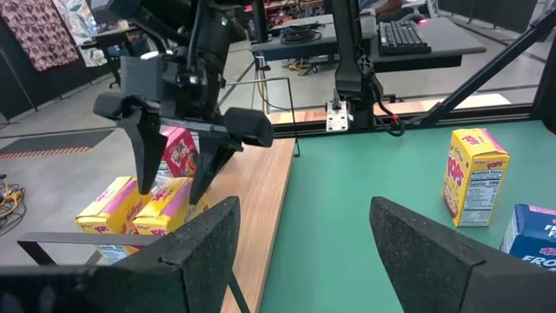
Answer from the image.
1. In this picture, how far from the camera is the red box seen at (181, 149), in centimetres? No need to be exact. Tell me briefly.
It's 43 cm away.
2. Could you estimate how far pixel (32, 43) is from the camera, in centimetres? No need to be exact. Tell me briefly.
Estimated at 413 cm.
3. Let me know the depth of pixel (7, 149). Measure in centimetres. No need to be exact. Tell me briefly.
Estimated at 329 cm.
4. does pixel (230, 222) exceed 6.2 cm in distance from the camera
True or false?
true
